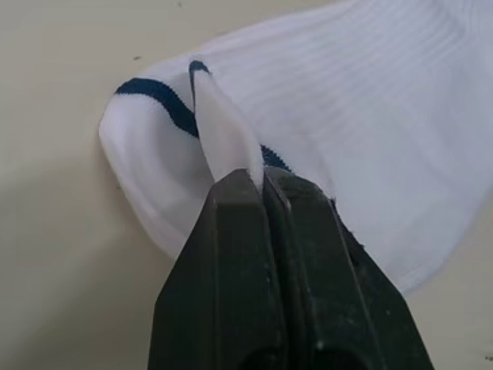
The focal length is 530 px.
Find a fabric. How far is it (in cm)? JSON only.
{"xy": [397, 95], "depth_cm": 17.6}
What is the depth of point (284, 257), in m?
0.067
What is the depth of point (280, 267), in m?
0.067
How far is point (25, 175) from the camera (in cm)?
12.2
